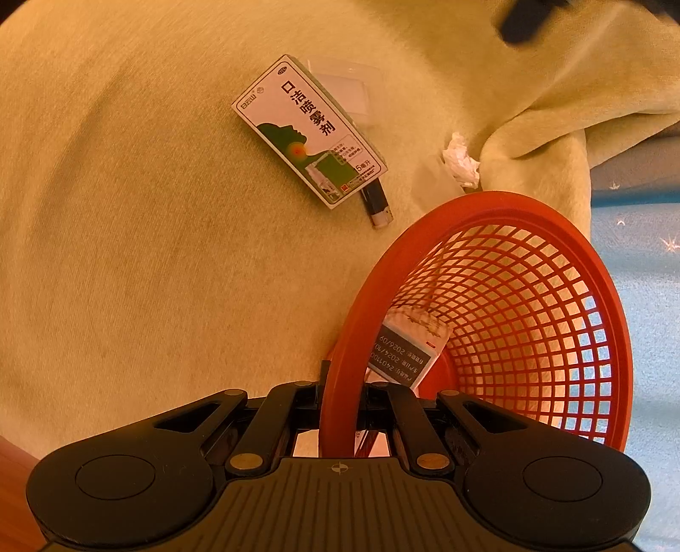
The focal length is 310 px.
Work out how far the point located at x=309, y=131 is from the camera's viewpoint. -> Roughly 20.3 cm.
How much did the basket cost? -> The photo can't show that.
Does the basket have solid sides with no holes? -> No, the basket's sides are an open grid full of holes.
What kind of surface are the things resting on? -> They are on a yellowish-tan cloth.
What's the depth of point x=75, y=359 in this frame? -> Roughly 15.4 cm.
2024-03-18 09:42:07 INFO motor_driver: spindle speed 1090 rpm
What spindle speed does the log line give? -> 1090 rpm
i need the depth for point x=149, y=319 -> Roughly 18.5 cm.
